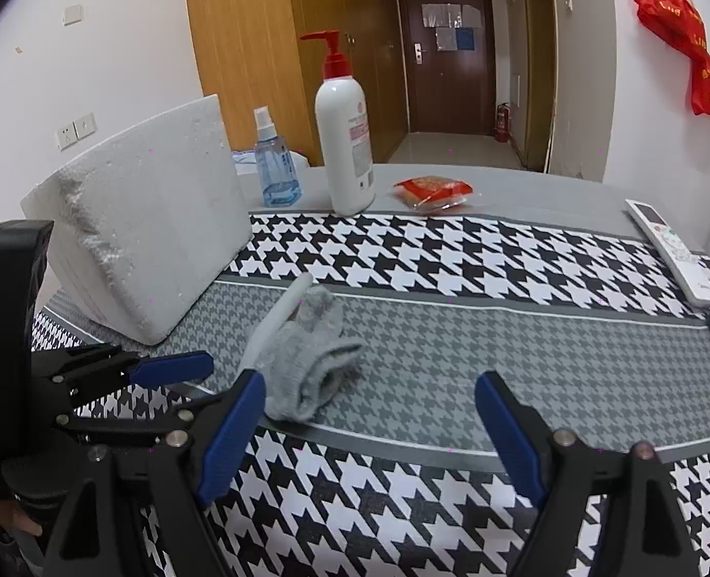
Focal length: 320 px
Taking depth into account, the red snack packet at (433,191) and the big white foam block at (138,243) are 27.2 centimeters apart.
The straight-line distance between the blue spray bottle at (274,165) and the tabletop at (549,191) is 34.7 centimeters.
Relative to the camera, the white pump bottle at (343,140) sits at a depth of 27.8 centimeters.
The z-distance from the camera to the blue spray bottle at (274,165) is 35.2 centimeters.
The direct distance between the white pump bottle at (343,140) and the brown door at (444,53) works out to 357.8 centimeters.
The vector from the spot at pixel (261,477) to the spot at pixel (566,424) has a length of 16.6 centimeters.
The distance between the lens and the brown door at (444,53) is 266.8 centimeters.
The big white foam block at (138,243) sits 18.9 centimeters from the camera.
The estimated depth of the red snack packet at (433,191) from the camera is 30.3 centimeters.
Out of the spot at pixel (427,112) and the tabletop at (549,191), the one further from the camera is the spot at pixel (427,112).
